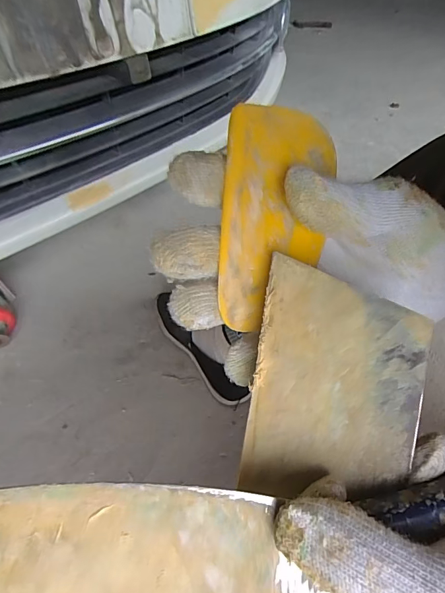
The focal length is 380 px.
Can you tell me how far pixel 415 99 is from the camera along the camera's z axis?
1.555m

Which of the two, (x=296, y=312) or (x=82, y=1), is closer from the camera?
(x=296, y=312)

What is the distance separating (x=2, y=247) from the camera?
0.557 metres

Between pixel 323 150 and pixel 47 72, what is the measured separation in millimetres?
423

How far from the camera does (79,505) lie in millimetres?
136

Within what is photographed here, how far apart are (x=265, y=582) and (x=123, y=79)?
0.599 m

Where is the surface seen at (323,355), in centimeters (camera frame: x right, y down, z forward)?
(4.7, 2.7, 16.1)

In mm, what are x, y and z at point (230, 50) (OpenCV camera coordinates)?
(33, -430, 729)

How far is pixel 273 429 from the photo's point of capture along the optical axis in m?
0.163

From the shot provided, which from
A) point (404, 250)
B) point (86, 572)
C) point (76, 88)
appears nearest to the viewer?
point (86, 572)

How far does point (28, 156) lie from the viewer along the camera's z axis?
0.543m

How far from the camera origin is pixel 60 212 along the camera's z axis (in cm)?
58.4

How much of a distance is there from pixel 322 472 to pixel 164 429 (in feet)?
1.526

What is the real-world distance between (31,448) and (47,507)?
0.534 m

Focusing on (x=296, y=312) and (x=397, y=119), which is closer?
(x=296, y=312)

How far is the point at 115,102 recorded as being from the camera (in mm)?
592

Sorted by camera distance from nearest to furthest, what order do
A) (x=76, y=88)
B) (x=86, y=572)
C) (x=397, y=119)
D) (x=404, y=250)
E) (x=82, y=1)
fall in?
(x=86, y=572) → (x=404, y=250) → (x=82, y=1) → (x=76, y=88) → (x=397, y=119)

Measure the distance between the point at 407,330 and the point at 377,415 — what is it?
0.130ft

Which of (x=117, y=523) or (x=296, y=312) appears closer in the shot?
(x=117, y=523)

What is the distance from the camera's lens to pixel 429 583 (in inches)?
4.17

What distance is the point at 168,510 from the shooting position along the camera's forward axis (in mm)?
137

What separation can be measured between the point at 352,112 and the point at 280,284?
5.016ft

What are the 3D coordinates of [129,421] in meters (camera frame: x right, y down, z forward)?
(-0.127, 0.195, 0.607)
